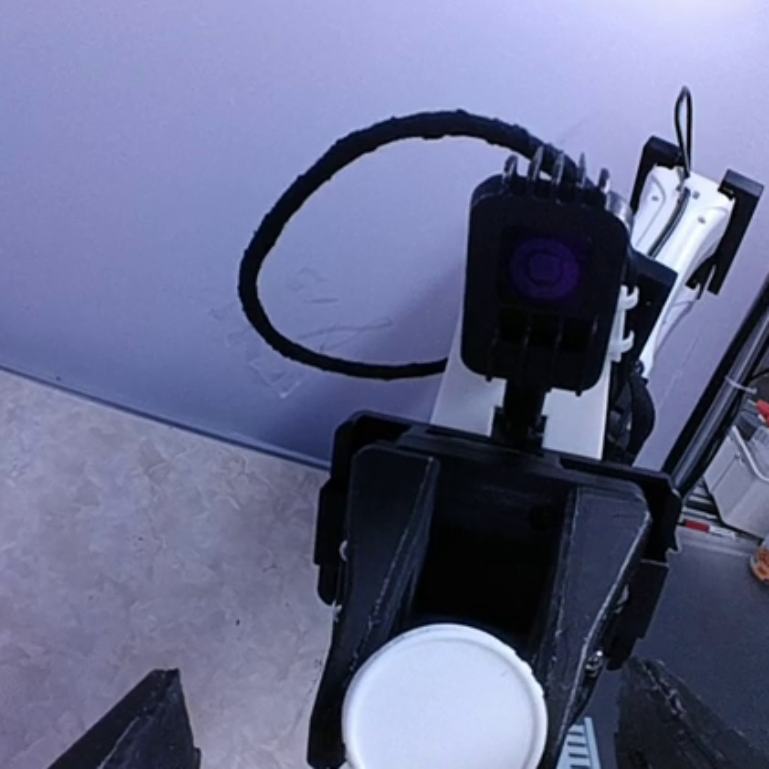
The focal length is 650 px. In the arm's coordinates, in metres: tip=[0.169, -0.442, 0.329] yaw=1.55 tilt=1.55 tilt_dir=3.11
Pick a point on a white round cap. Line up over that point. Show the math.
White round cap: at (444, 720)
Where the gripper would land: (405, 701)
Gap right in the image ≈ 0.003 m
Gap up in the image ≈ -0.010 m
Image right, in the arm's axes = (cos(yaw), sin(yaw)) = (cos(1.55), sin(1.55)) = (0.021, 1.000)
Image up, in the arm's axes = (-sin(yaw), cos(yaw)) = (-1.000, 0.021)
Move = gap right × image right + gap up × image up = 0.003 × (0.021, 1.000) + (-0.010) × (-1.000, 0.021) = (0.010, 0.003) m
Target = tip + move = (0.169, -0.442) + (0.010, 0.003) = (0.179, -0.439) m
Length of the move = √(0.010² + 0.003²) = 0.010 m
Lined up already (within 0.02 m)? 0.010 < 0.02, so yes
